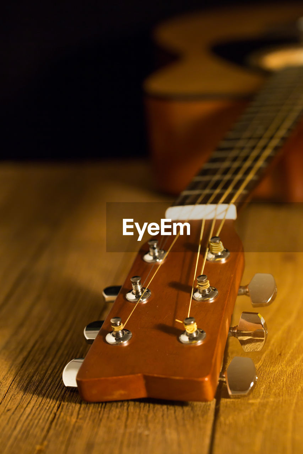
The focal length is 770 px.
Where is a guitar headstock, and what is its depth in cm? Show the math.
Pixel: (161, 329)
Edges: (87, 400), (241, 253)
Apparent size = √((241 - 87)² + (400 - 253)²) = 213 px
Physical size ≈ 11.0 cm
Depth = focal length · physical size / apparent size = 770 · 11.0 / 213 = 39.8 cm
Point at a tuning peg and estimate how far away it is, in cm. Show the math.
Pixel: (250, 331)
Edges: (247, 312), (253, 351)
Apparent size = √((253 - 247)² + (351 - 312)²) = 39 px
Physical size ≈ 2.1 cm
Depth = focal length · physical size / apparent size = 770 · 2.1 / 39 = 41.5 cm
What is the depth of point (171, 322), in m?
0.403
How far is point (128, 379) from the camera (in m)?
0.378
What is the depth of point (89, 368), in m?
0.385
